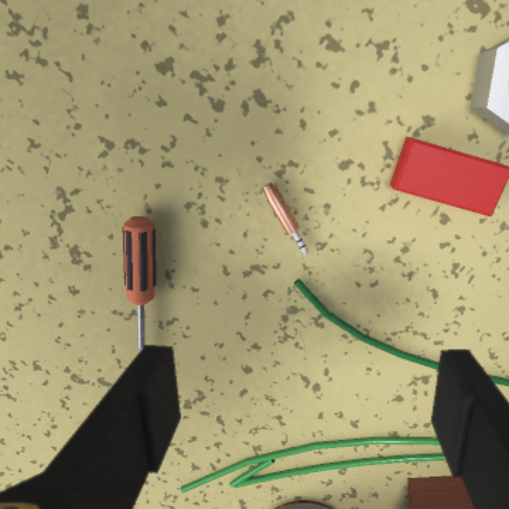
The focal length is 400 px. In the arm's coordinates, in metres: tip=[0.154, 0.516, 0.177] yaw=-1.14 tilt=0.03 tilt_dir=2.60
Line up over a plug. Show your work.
Plug: at (284, 214)
Where the gripper would land: (314, 239)
Error right in the image ≈ -0.015 m
Error up in the image ≈ 0.016 m
Image right, in the arm's axes = (cos(yaw), sin(yaw)) = (cos(-1.14), sin(-1.14)) = (0.418, -0.909)
Image up, in the arm's axes = (-sin(yaw), cos(yaw)) = (0.909, 0.418)
Move = error right × image right + error up × image up = -0.015 × (0.418, -0.909) + 0.016 × (0.909, 0.418) = (0.008, 0.020) m
Target = tip + move = (0.154, 0.516) + (0.008, 0.020) = (0.162, 0.536) m
Distance to move = √(0.008² + 0.020²) = 0.022 m
Lined up to begin with (within 0.02 m)? 0.022 ≥ 0.02, so no
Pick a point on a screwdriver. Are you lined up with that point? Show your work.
Screwdriver: at (139, 266)
Where the gripper would land: (314, 239)
Error right in the image ≈ -0.089 m
Error up in the image ≈ -0.011 m
Image right, in the arm's axes = (cos(yaw), sin(yaw)) = (cos(-1.14), sin(-1.14)) = (0.418, -0.909)
Image up, in the arm's axes = (-sin(yaw), cos(yaw)) = (0.909, 0.418)
Move = error right × image right + error up × image up = -0.089 × (0.418, -0.909) + (-0.011) × (0.909, 0.418) = (-0.047, 0.076) m
Target = tip + move = (0.154, 0.516) + (-0.047, 0.076) = (0.107, 0.592) m
Distance to move = √((-0.047)² + 0.076²) = 0.089 m
Lined up (within 0.02 m)? 0.089 ≥ 0.02, so no
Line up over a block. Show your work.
Block: at (450, 177)
Where the gripper would land: (314, 239)
Error right in the image ≈ 0.061 m
Error up in the image ≈ 0.036 m
Image right, in the arm's axes = (cos(yaw), sin(yaw)) = (cos(-1.14), sin(-1.14)) = (0.418, -0.909)
Image up, in the arm's axes = (-sin(yaw), cos(yaw)) = (0.909, 0.418)
Move = error right × image right + error up × image up = 0.061 × (0.418, -0.909) + 0.036 × (0.909, 0.418) = (0.058, -0.040) m
Target = tip + move = (0.154, 0.516) + (0.058, -0.040) = (0.212, 0.476) m
Distance to move = √(0.058² + (-0.040)²) = 0.070 m
Lined up to begin with (within 0.02 m)? 0.070 ≥ 0.02, so no
